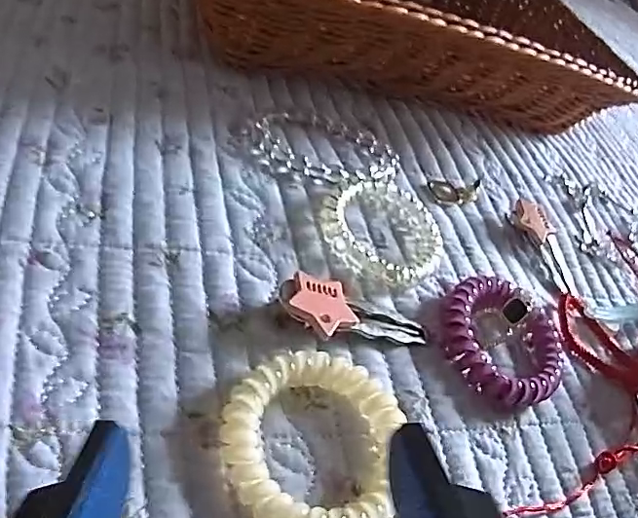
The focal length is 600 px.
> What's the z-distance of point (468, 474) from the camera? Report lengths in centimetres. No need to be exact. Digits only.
17
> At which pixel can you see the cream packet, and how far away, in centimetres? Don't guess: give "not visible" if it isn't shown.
not visible
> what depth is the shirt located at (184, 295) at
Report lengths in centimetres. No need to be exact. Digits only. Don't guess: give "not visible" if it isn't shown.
not visible
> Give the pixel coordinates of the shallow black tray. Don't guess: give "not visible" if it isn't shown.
not visible
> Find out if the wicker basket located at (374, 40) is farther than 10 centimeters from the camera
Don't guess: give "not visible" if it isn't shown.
Yes
